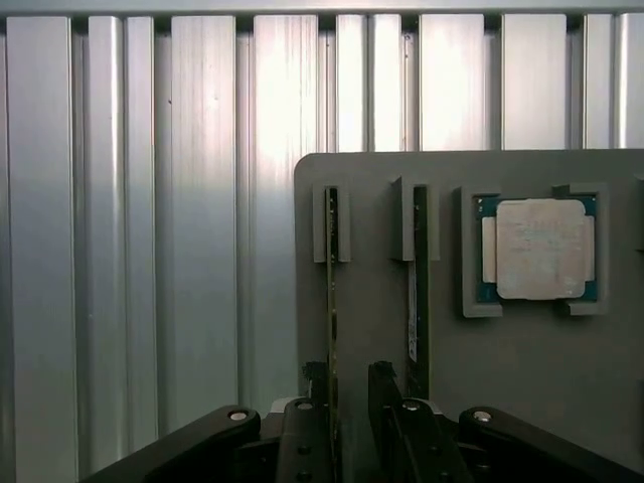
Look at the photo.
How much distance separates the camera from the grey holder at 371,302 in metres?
0.183 m

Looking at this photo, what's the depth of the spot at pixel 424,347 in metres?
0.161 m

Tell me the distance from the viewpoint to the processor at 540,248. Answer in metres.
0.169 m

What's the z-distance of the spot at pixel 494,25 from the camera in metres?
0.192 m

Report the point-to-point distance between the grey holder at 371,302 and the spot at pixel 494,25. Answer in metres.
0.148 m

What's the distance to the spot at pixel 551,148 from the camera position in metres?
0.188 m

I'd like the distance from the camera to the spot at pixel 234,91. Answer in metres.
0.190 m

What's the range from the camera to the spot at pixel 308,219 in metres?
0.185 m

